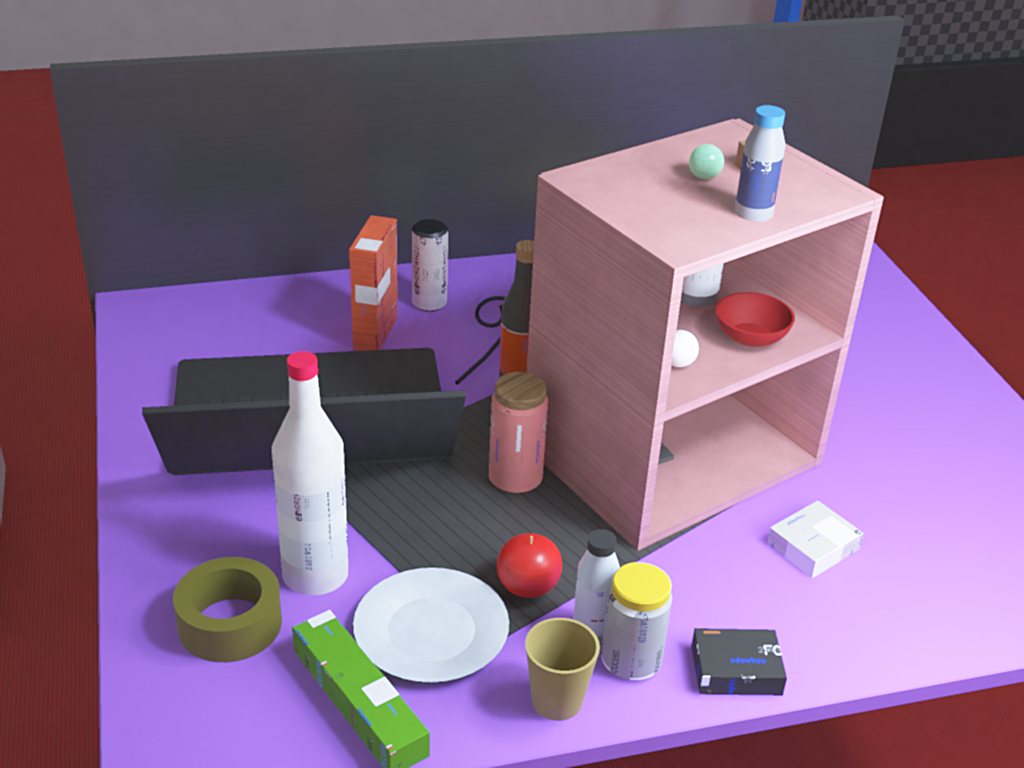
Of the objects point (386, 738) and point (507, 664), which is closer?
point (386, 738)

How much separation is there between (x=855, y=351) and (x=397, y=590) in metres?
0.836

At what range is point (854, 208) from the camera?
1.482 metres

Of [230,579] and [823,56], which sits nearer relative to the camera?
[230,579]

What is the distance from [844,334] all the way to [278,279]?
895mm

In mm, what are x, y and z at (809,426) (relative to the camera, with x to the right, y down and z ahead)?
(385, 55, 1708)

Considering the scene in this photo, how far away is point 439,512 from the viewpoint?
5.324 feet

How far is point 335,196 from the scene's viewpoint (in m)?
2.005

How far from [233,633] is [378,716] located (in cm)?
19.1

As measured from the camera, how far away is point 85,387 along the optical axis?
10.568ft

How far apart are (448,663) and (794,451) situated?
0.580 metres

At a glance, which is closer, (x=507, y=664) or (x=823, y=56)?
(x=507, y=664)

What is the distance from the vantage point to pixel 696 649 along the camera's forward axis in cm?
143.1

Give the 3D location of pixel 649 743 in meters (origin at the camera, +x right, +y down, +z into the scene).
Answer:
(0.142, 0.373, 1.367)

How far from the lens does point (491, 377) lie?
186.3 cm

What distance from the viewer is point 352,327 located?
1.880m

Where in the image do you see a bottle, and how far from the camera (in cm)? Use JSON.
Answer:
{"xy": [761, 166], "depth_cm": 140.4}

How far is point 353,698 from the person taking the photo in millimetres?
1335
